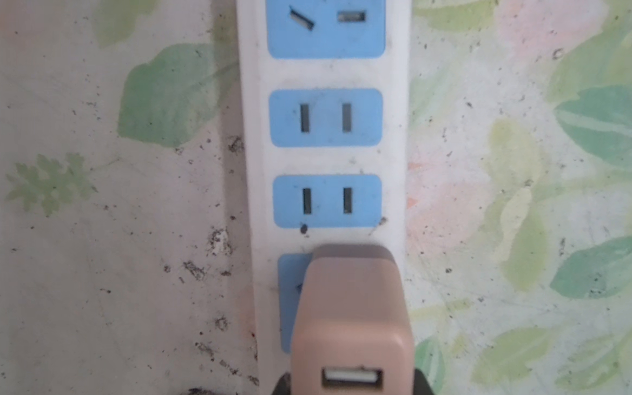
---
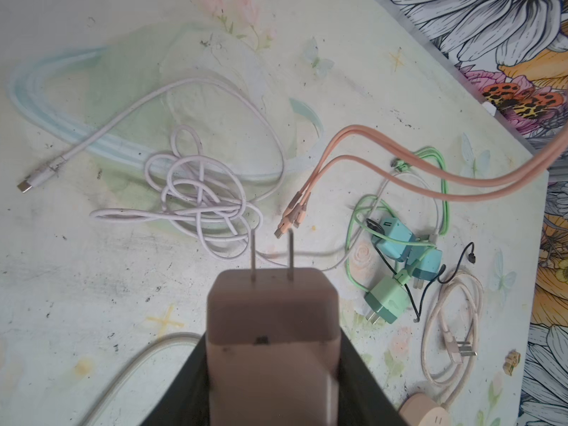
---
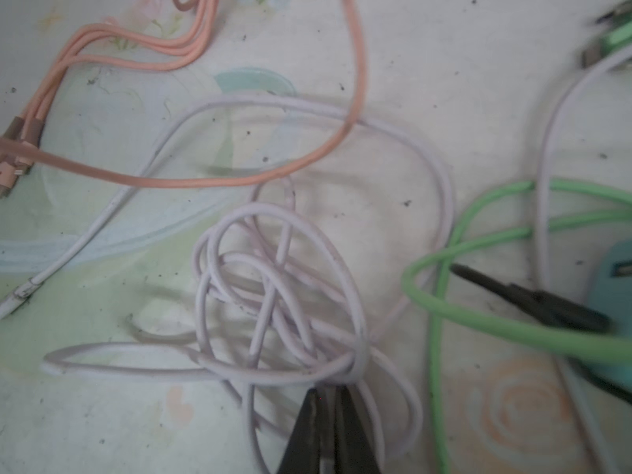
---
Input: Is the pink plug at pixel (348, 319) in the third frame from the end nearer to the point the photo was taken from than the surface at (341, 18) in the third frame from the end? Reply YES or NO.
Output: YES
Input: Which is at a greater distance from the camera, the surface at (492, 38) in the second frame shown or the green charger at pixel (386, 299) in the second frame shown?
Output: That would be the surface at (492, 38) in the second frame shown.
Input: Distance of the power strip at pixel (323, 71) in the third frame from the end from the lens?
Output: Roughly 106 mm from the viewpoint.
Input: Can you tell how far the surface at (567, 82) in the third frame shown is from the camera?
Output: 106 mm.
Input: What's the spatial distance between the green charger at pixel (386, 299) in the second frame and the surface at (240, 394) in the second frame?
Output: 281 mm or so.
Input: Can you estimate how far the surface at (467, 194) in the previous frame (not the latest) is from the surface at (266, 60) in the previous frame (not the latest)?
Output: Just about 419 mm.
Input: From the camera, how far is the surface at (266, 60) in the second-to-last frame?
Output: Roughly 254 mm from the viewpoint.
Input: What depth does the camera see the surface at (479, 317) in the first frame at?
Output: The camera is 149 mm from the surface at (479, 317) in the first frame.
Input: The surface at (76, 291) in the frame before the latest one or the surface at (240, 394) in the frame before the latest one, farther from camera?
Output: The surface at (76, 291) in the frame before the latest one, it's more distant.
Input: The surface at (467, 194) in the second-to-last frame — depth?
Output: It's 448 mm away.
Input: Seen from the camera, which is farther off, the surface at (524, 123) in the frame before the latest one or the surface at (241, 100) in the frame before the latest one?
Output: The surface at (524, 123) in the frame before the latest one.
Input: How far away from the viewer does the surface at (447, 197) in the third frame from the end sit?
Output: Looks like 139 mm.
